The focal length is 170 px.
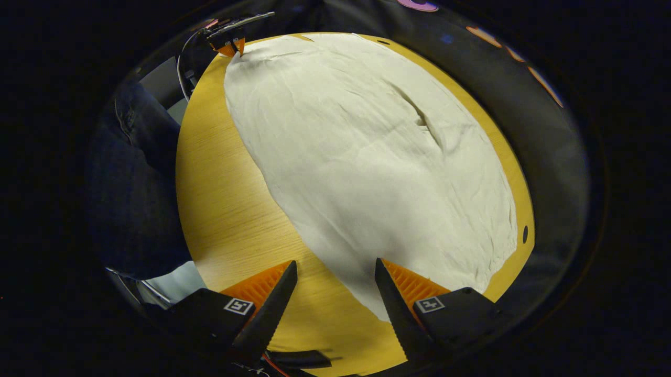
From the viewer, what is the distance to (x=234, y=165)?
6.41 inches

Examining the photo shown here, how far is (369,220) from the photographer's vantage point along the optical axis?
0.16 m

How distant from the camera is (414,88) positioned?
0.732 ft

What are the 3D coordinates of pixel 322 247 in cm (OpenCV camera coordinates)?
(-1.3, 6.0, 15.6)

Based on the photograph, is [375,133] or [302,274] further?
[375,133]

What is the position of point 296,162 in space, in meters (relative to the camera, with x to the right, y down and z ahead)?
(-0.040, -0.036, 0.169)

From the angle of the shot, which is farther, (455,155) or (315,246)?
(455,155)

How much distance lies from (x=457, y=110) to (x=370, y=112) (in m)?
0.21

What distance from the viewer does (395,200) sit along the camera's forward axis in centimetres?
16.8

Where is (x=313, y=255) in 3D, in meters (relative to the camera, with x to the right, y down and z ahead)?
(-0.022, 0.069, 0.154)

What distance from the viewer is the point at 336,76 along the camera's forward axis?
0.21m

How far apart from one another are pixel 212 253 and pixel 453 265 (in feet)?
0.95

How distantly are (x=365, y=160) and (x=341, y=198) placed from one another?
0.05 meters

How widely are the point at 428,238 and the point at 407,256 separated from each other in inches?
1.30

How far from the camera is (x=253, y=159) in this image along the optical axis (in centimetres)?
16.7

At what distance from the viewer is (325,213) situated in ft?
0.53

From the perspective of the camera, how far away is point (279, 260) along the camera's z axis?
149 millimetres

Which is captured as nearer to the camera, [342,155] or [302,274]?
[302,274]

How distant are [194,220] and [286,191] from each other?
0.410 feet

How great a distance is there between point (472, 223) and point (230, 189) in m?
0.31

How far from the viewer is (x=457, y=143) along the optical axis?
200 mm
